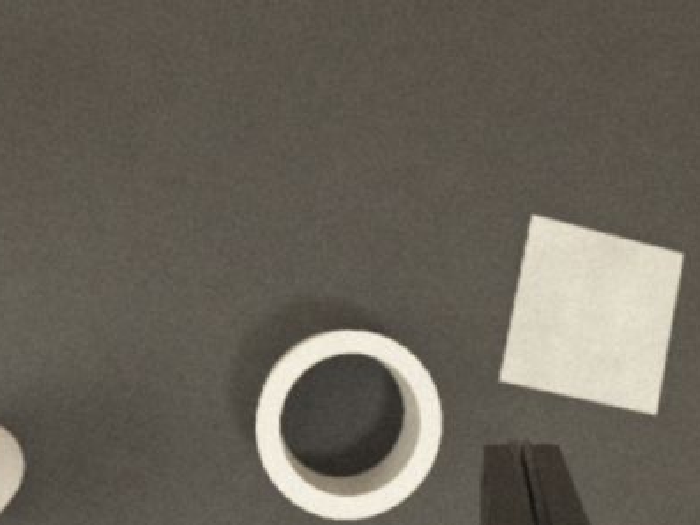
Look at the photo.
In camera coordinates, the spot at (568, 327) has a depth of 437 millimetres.
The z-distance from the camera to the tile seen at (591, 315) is 440 millimetres.
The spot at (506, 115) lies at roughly 448 millimetres from the camera.
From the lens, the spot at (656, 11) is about 467 millimetres away.
